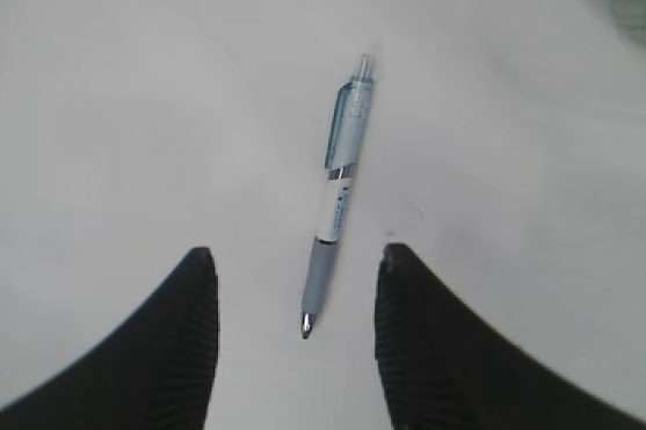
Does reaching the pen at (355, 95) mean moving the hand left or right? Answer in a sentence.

To bring the tool in line with the pen at (355, 95), nudge it right.

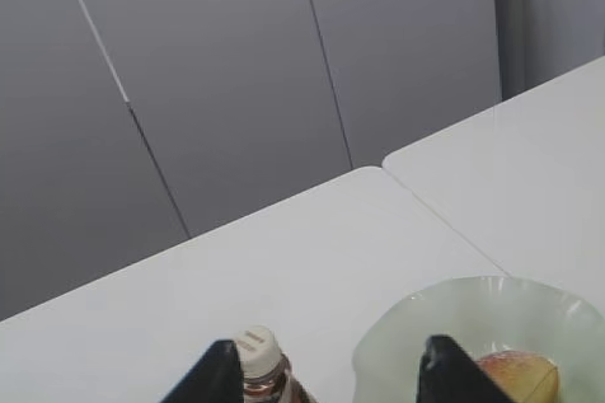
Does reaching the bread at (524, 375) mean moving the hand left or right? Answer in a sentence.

To bring the tool in line with the bread at (524, 375), nudge it right.

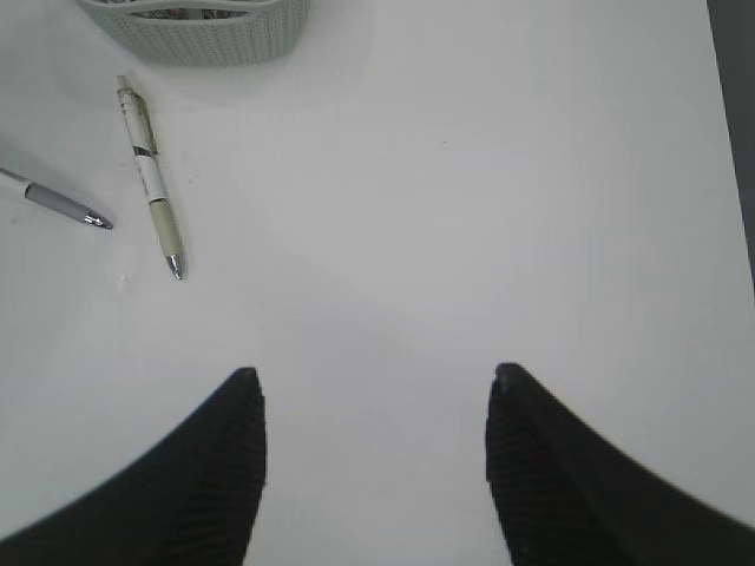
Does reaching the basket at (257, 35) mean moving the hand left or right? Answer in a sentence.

To bring the tool in line with the basket at (257, 35), nudge it left.

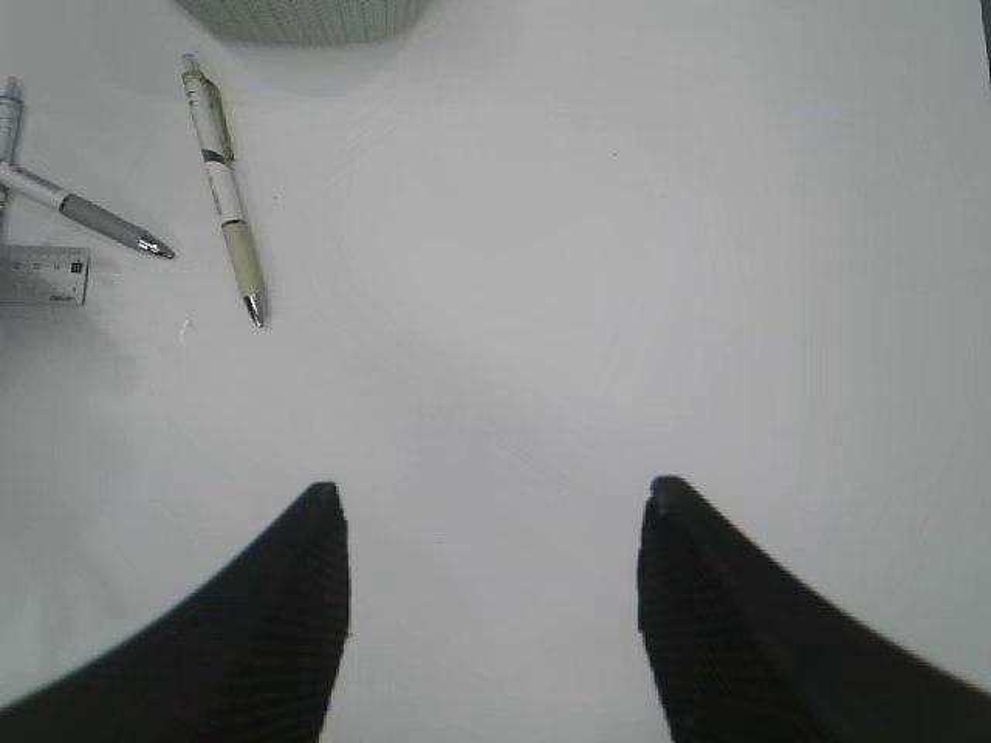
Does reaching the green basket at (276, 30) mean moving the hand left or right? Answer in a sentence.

To bring the tool in line with the green basket at (276, 30), nudge it left.

